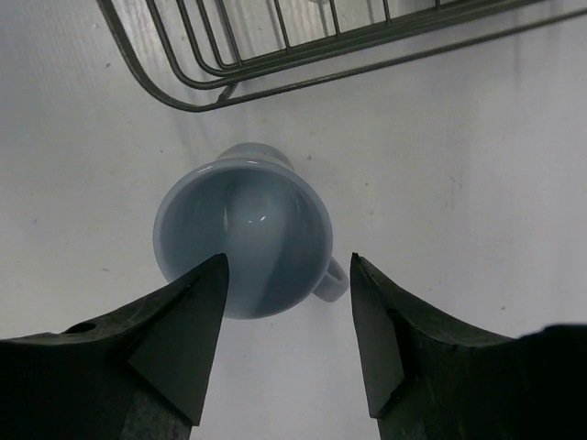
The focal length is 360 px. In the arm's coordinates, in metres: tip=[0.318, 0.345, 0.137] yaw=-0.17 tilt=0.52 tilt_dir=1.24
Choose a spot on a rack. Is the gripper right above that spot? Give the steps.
Rack: at (300, 32)
Spot straight below the gripper: (281, 200)
Offset right in the image ≈ 0.014 m
Offset up in the image ≈ 0.100 m
Image right, in the arm's axes = (cos(yaw), sin(yaw)) = (cos(-0.17), sin(-0.17)) = (0.986, -0.169)
Image up, in the arm's axes = (-sin(yaw), cos(yaw)) = (0.169, 0.986)
Move = offset right * image right + offset up * image up = 0.014 * (0.986, -0.169) + 0.100 * (0.169, 0.986) = (0.031, 0.096) m
Goal = tip + move = (0.318, 0.345) + (0.031, 0.096) = (0.349, 0.441) m
Length of the move = sqrt(0.031^2 + 0.096^2) = 0.101 m
Lined up (within 0.02 m)? 0.101 >= 0.02, so no
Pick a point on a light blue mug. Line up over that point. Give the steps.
Light blue mug: at (243, 206)
Spot straight below the gripper: (281, 200)
Offset right in the image ≈ -0.025 m
Offset up in the image ≈ -0.007 m
Image right, in the arm's axes = (cos(yaw), sin(yaw)) = (cos(-0.17), sin(-0.17)) = (0.986, -0.169)
Image up, in the arm's axes = (-sin(yaw), cos(yaw)) = (0.169, 0.986)
Move = offset right * image right + offset up * image up = -0.025 * (0.986, -0.169) + (-0.007) * (0.169, 0.986) = (-0.026, -0.003) m
Goal = tip + move = (0.318, 0.345) + (-0.026, -0.003) = (0.292, 0.342) m
Length of the move = sqrt((-0.026)^2 + (-0.003)^2) = 0.026 m
Already lined up (within 0.02 m)? 0.026 >= 0.02, so no
